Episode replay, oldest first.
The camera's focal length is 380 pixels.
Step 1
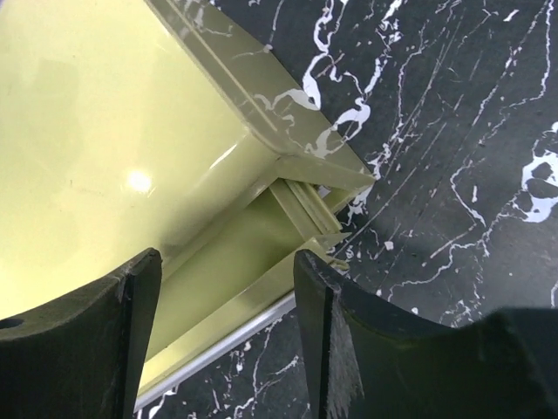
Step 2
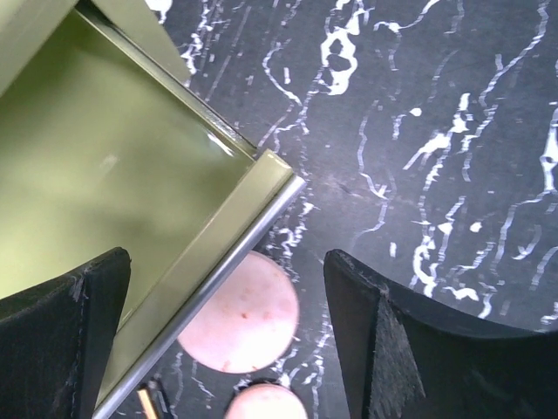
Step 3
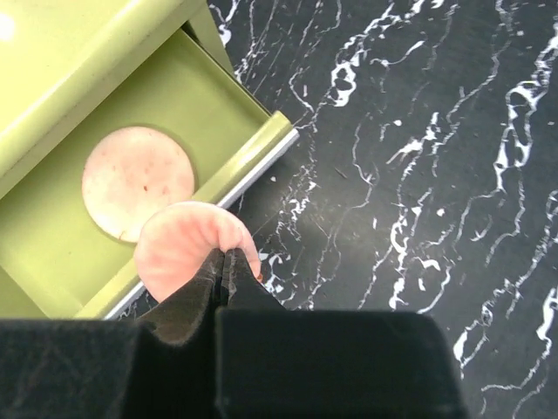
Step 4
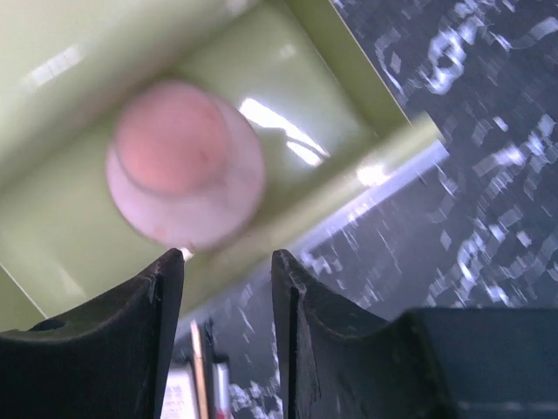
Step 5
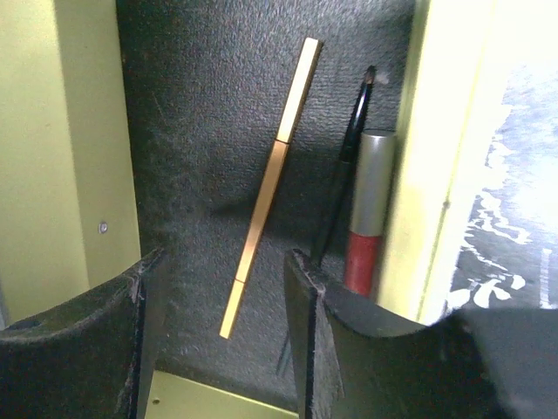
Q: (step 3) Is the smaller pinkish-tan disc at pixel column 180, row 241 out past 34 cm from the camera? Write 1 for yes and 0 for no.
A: 0
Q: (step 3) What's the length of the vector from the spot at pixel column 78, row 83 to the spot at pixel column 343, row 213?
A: Close to 24.6 cm.
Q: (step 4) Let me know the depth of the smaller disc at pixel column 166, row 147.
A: Around 18.7 cm.
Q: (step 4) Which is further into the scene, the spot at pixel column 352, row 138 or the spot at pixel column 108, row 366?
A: the spot at pixel column 352, row 138
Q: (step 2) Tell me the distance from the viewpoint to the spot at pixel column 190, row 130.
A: It's roughly 17.7 cm from the lens.
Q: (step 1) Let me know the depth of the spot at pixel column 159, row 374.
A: Looks like 19.8 cm.
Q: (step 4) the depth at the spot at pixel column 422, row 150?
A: Estimated at 16.1 cm.
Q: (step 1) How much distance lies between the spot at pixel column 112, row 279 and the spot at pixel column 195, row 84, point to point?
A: 7.3 cm
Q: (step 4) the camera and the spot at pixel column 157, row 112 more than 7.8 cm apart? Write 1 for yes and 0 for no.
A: 1
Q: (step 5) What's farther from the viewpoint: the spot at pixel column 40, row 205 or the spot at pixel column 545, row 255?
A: The spot at pixel column 545, row 255.
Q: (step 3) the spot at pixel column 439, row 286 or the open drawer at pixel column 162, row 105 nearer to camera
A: Closer: the open drawer at pixel column 162, row 105
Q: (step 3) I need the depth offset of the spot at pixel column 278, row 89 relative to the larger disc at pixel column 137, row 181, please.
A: The spot at pixel column 278, row 89 is 9.5 cm farther back.
